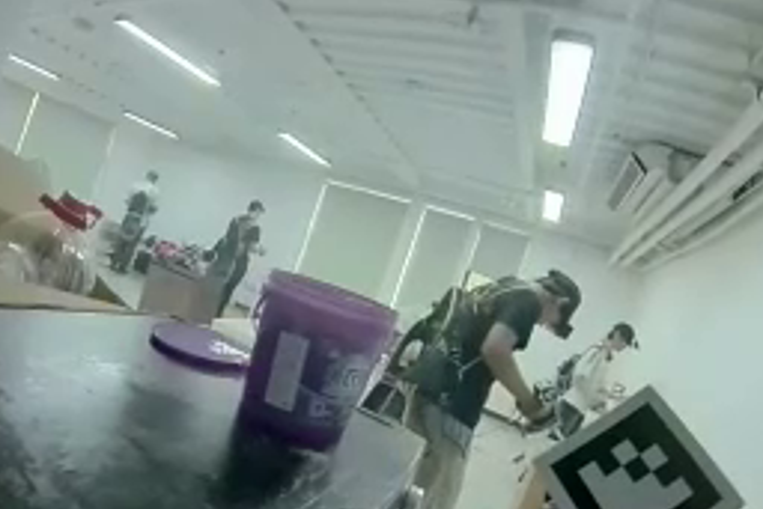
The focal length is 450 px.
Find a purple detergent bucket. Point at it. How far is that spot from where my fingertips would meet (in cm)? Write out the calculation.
Where the fingertips would meet: pixel (360, 502), depth: about 11.0 cm
Purple detergent bucket: pixel (317, 352), depth: about 46.5 cm
Ahead = object depth - fingertip depth = 46.5 - 11.0 = 35.5 cm
Right of the fingertips: about -2.0 cm
Down from the fingertips: about 0.6 cm
Total distance = sqrt(ahead^2 + right^2 + down^2) = sqrt(35.5^2 + (-2.0)^2 + 0.6^2) = 35.6 cm
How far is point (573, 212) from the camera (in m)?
4.071
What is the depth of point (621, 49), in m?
1.801
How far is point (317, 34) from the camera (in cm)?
304.4
